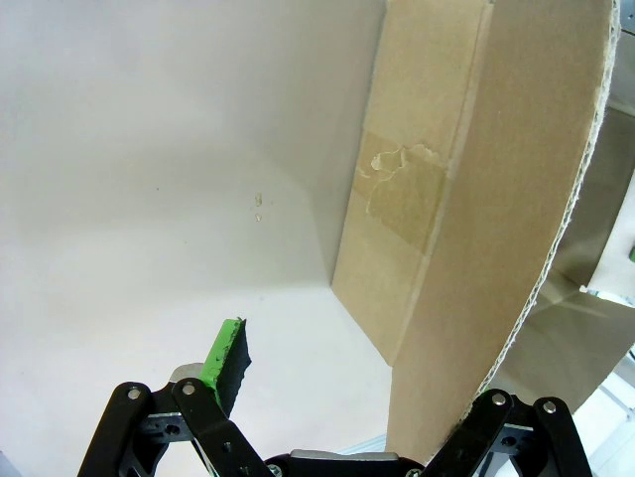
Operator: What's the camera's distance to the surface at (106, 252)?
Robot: roughly 226 mm
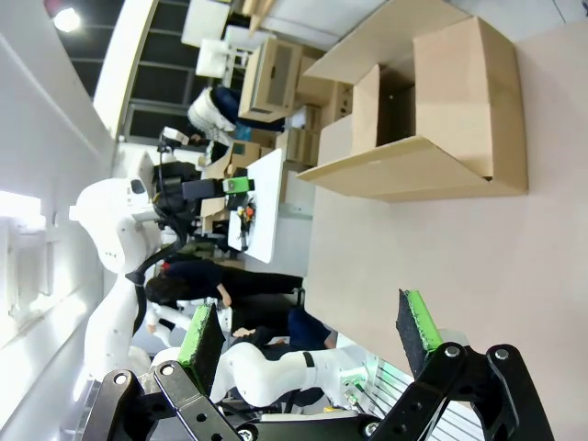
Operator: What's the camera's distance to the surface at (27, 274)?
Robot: roughly 2112 mm
